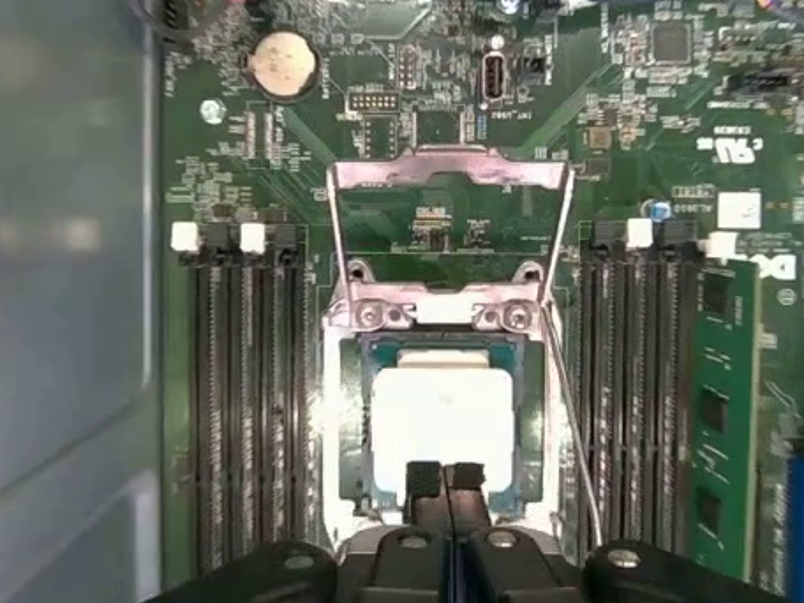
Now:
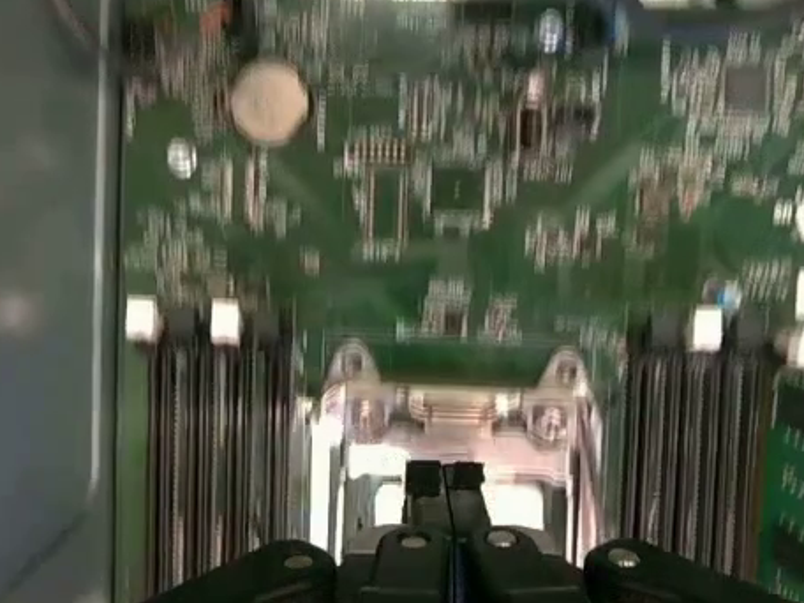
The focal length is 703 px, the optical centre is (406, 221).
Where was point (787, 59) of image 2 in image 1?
[704, 18]
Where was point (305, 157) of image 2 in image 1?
[314, 108]
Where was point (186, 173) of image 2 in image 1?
[216, 122]
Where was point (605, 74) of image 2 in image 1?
[556, 36]
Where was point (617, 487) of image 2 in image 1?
[576, 372]
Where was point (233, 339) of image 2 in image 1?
[259, 254]
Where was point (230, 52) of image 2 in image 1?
[250, 24]
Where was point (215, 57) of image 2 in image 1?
[239, 29]
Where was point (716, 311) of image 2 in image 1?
[646, 220]
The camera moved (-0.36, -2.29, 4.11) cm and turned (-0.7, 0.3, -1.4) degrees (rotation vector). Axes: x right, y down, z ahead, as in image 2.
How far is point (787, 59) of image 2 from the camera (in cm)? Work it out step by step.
Match in image 1: (704, 18)
Lens distortion: small
Without the rotation = (704, 18) rotated by (0.7, -0.3, 1.4) degrees = (706, 16)
Shift in x = 706 - 787 = -81 px
Pixels from centre = 706 - 406 = 300 px
Depth = (focal length · move right - pixels from centre · move ahead) / shift = (703 · (-0.36) - 300 · 4.11) / (-81) = (-253.08 - 1233) / (-81) = -1486.08 / (-81) = 18.3 cm
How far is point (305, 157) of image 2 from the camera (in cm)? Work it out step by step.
Match in image 1: (314, 108)
Lens distortion: small
Without the rotation = (314, 108) rotated by (0.7, -0.3, 1.4) degrees = (313, 97)
Shift in y = 97 - 157 = -60 px
Pixels from centre = 97 - 221 = -124 px
Depth = (focal length · move down - pixels from centre · move ahead) / shift = (703 · (-2.29) - (-124) · 4.11) / (-60) = (-1609.87 - (-509.64)) / (-60) = -1100.23 / (-60) = 18.3 cm
